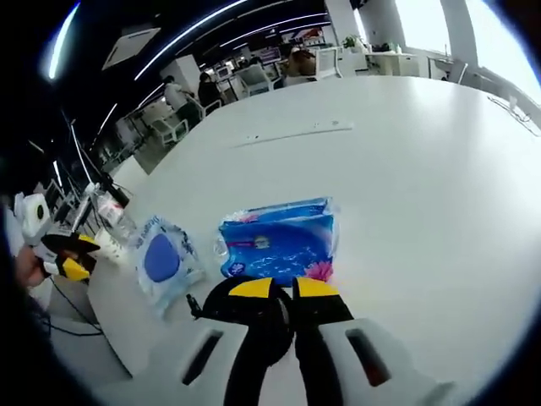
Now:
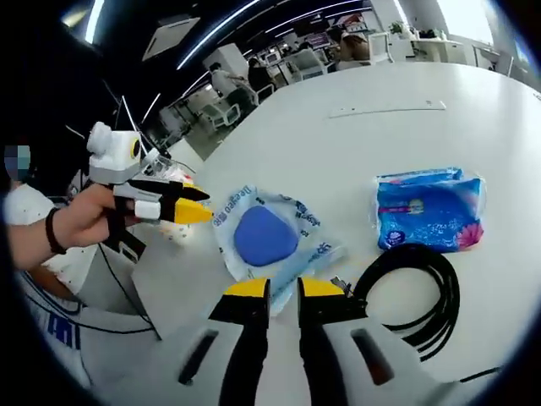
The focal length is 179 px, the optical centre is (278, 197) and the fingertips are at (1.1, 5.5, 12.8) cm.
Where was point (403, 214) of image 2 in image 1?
[250, 248]
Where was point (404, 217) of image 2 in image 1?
[249, 251]
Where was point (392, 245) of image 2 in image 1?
[232, 275]
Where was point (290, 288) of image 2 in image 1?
[166, 298]
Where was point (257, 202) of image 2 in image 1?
[161, 230]
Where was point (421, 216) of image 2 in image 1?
[267, 251]
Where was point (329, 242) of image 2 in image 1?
[194, 267]
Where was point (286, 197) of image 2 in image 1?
[178, 227]
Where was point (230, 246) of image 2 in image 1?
[142, 265]
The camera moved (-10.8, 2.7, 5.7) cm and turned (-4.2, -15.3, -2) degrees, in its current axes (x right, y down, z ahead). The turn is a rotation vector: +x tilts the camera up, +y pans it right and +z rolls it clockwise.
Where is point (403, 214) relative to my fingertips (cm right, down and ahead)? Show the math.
Match in image 1: (250, 248)
Lens distortion: too large to triangulate
Depth by eye ≈ 15.0 cm
Right of the camera ≈ 12.7 cm
Down from the camera ≈ 1.7 cm
Offset = (right, down, depth) - fingertips = (12.7, 1.7, 15.0) - (1.1, 5.5, 12.8) = (11.6, -3.8, 2.2) cm
Between the fingers? no
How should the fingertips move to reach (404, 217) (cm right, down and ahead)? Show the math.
Match in image 1: (249, 251)
Lens distortion: too large to triangulate
Depth by eye ≈ 14.8 cm
Right of the camera ≈ 12.7 cm
Down from the camera ≈ 2.0 cm
Offset = (right, down, depth) - fingertips = (12.7, 2.0, 14.8) - (1.1, 5.5, 12.8) = (11.6, -3.5, 2.0) cm
Between the fingers? no
